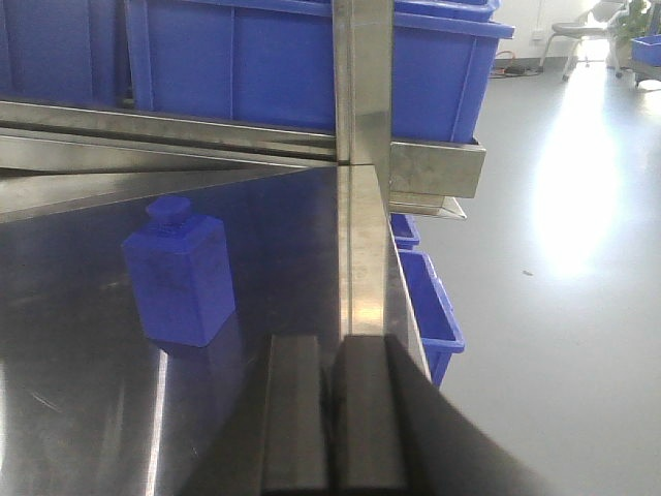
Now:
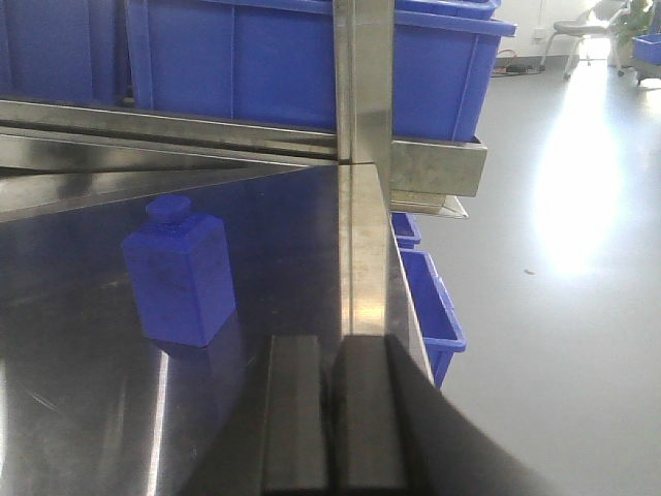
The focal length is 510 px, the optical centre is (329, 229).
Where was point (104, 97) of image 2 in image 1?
[104, 98]
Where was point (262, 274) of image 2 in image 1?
[262, 274]
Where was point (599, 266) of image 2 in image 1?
[598, 267]
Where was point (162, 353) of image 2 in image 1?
[162, 353]
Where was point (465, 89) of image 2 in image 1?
[463, 90]
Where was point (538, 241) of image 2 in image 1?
[537, 242]
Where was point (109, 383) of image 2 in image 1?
[110, 383]
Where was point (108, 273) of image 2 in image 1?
[108, 273]
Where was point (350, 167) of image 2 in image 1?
[349, 168]
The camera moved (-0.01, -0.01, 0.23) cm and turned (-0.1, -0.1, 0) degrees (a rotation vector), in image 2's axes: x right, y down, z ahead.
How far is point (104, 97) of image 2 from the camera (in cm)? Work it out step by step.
In image 1: (104, 98)
Lens distortion: small
With the camera's turn undone = (104, 98) rotated by (0.1, 0.1, 0) degrees = (105, 97)
Parallax in x = 105 − 104 = 1 px, too small to triangulate
Depth by eye ≈ 70.4 cm
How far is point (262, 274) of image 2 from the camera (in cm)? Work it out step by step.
In image 1: (262, 274)
Lens distortion: small
With the camera's turn undone = (262, 274) rotated by (0.1, 0.1, 0) degrees = (263, 273)
Parallax in x = 263 − 262 = 1 px, too small to triangulate
Depth by eye ≈ 39.9 cm
